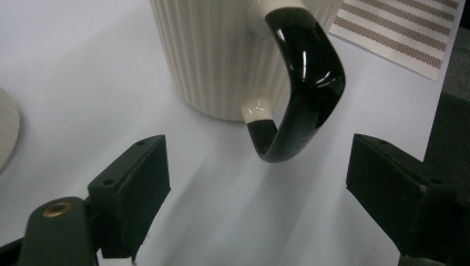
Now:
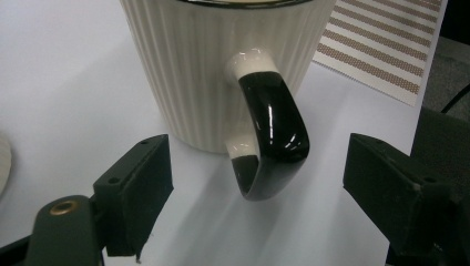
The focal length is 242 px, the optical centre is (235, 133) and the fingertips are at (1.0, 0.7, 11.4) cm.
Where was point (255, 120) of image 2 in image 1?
[287, 59]
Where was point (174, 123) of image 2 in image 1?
[187, 88]
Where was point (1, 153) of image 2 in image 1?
[5, 121]
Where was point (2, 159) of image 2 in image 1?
[6, 127]
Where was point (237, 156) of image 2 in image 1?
[252, 121]
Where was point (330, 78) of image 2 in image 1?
[347, 51]
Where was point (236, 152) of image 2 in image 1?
[251, 116]
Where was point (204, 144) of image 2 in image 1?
[217, 110]
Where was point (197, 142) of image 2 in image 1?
[211, 108]
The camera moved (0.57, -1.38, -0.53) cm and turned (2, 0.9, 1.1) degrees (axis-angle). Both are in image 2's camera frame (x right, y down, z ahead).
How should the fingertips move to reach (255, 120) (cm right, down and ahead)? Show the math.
Same point in image 1: (287, 59)
Lens distortion: small
Corrected for the turn = (287, 59) rotated by (-2, -0.9, -1.1) degrees = (281, 67)
Shift in y = 67 - 120 = -53 px
Pixels from centre = 67 - 133 = -66 px
Depth = (focal length × move down - pixels from centre × move ahead) / shift = (242 × (-1.38) - (-66) × (-0.53)) / (-53) = (-333.96 - 34.98) / (-53) = -368.94 / (-53) = 7.0 cm
Right of the camera = (x - centre x) × depth / focal length = (255 - 235) × 7.0 / 242 = 0.6 cm
Down from the camera = (y - centre y) × depth / focal length = (120 - 133) × 7.0 / 242 = -0.4 cm
Offset = (right, down, depth) - fingertips = (0.6, -0.4, 7.0) - (1.0, 0.7, 11.4) = (-0.4, -1.1, -4.4) cm
Between the fingers? no
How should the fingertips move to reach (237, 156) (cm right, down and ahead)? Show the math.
Same point in image 1: (252, 121)
Lens distortion: small
Corrected for the turn = (252, 121) rotated by (-2, -0.9, -1.1) degrees = (248, 129)
Shift in y = 129 - 156 = -27 px
Pixels from centre = 129 - 133 = -4 px
Depth = (focal length × move down - pixels from centre × move ahead) / shift = (242 × (-1.38) - (-4) × (-0.53)) / (-27) = (-333.96 - 2.12) / (-27) = -336.08 / (-27) = 12.4 cm
Right of the camera = (x - centre x) × depth / focal length = (237 - 235) × 12.4 / 242 = 0.1 cm
Down from the camera = (y - centre y) × depth / focal length = (156 - 133) × 12.4 / 242 = 1.2 cm
Offset = (right, down, depth) - fingertips = (0.1, 1.2, 12.4) - (1.0, 0.7, 11.4) = (-0.9, 0.5, 1.0) cm
Between the fingers? maybe
